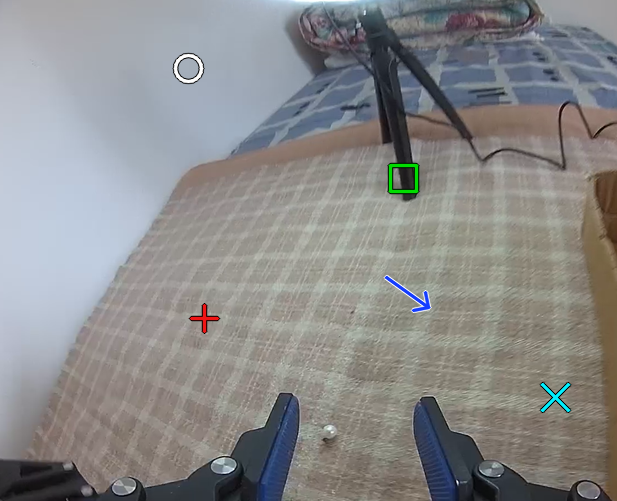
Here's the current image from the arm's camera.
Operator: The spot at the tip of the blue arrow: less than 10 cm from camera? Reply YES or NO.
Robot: NO
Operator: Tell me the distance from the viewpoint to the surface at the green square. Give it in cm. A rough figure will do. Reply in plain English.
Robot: It's about 34 cm away.
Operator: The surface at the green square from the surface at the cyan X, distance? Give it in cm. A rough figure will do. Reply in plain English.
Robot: About 26 cm, straight-line.
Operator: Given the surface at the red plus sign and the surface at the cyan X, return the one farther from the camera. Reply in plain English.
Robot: The surface at the red plus sign is farther.
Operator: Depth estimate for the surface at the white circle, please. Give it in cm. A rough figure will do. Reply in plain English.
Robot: Estimated at 68 cm.
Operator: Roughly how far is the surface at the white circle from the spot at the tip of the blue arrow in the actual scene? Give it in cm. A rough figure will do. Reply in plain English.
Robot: I'd say 75 cm.
